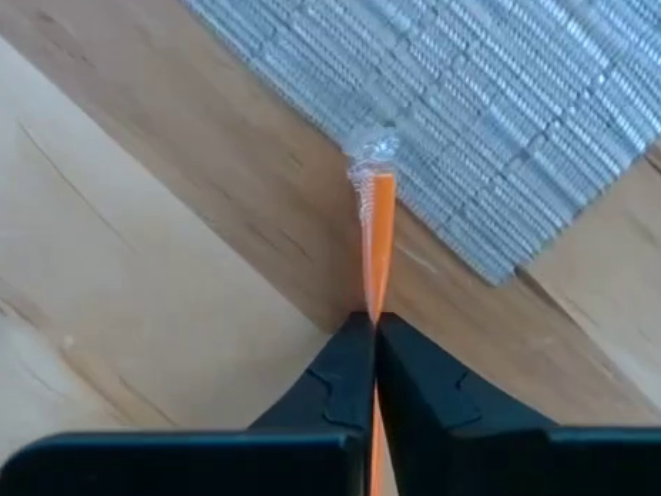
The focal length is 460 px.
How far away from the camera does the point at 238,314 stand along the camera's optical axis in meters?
0.110

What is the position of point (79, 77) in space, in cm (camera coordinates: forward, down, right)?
(9.9, -3.7, -5.4)

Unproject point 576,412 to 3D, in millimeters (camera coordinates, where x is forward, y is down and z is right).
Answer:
(112, 40, 60)

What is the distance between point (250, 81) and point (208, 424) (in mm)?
83

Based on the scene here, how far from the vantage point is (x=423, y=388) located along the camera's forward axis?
0.068 metres

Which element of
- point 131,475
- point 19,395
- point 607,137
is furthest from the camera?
point 19,395

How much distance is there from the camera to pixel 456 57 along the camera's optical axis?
95mm

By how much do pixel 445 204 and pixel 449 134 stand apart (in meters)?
0.015

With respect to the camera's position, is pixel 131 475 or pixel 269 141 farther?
pixel 269 141

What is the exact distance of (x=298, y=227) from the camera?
10.5 cm

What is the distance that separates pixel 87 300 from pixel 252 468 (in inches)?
3.62

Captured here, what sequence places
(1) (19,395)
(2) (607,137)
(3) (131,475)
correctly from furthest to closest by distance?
(1) (19,395) > (2) (607,137) > (3) (131,475)

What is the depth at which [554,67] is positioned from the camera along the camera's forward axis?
0.309 ft

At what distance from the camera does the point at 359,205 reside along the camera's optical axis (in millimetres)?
100

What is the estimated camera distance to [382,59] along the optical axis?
0.313 ft

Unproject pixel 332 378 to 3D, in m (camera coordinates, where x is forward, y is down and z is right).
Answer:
(0.071, 0.020, 0.000)

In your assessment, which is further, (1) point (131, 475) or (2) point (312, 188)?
(2) point (312, 188)

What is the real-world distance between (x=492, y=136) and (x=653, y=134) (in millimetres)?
34

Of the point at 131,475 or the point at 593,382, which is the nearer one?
the point at 131,475

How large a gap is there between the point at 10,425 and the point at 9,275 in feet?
0.135

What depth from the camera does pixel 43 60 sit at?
99mm

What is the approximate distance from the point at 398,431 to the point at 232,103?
7.3 cm

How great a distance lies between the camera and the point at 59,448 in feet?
0.114
